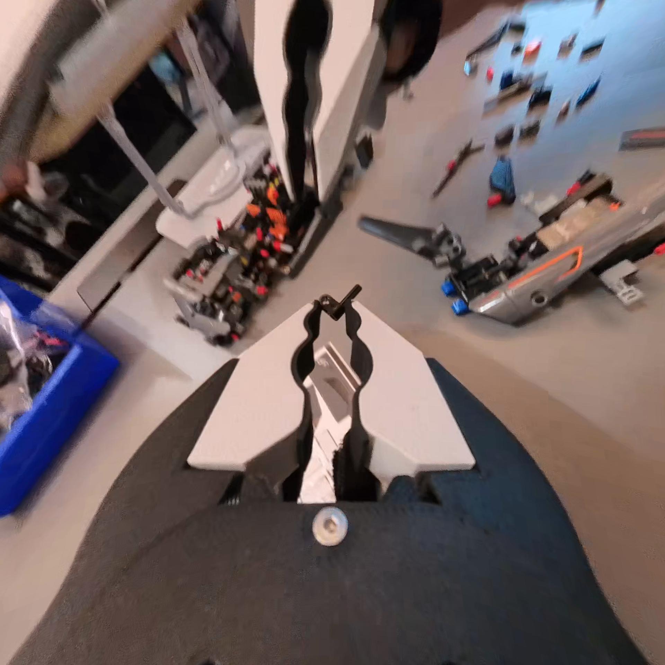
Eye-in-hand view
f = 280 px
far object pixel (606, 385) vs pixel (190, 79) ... pixel (190, 79)
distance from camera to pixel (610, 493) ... 141 mm
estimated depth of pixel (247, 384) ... 84 mm
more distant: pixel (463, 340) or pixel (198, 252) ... pixel (198, 252)
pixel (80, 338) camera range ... 314 mm
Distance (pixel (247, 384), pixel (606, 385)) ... 197 mm
